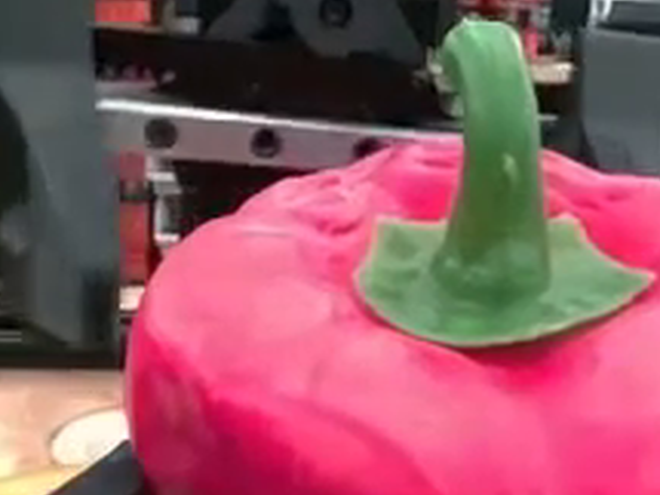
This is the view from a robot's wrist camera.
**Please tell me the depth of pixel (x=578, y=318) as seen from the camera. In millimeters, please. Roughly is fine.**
Approximately 79 millimeters.

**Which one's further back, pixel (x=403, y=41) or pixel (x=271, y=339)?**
The more distant is pixel (x=403, y=41).

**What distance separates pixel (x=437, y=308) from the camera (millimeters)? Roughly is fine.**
About 81 millimeters.

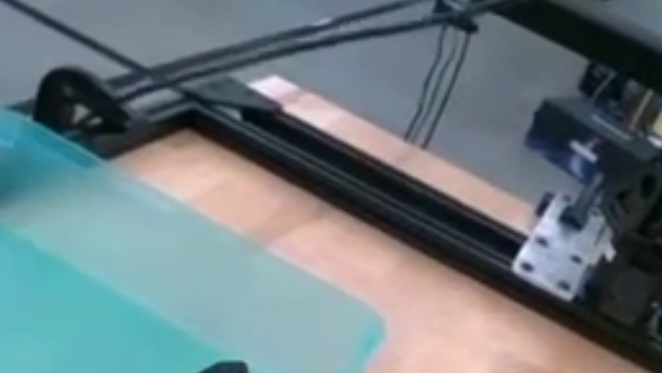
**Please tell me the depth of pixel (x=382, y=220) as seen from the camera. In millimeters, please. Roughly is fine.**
Approximately 639 millimeters.

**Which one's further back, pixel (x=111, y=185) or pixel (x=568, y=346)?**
The more distant is pixel (x=568, y=346).

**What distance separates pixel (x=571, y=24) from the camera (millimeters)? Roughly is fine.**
About 997 millimeters.

